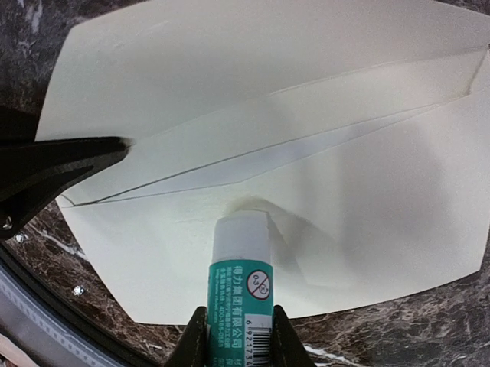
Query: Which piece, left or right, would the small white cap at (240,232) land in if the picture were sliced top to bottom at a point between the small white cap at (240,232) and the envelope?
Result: left
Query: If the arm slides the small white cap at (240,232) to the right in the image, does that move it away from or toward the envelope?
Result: toward
